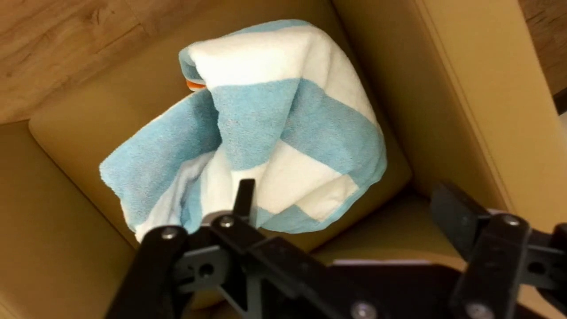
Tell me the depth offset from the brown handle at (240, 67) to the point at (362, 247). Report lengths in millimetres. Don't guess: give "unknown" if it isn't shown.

unknown

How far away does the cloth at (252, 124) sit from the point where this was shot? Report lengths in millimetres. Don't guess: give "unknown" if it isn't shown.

373 mm

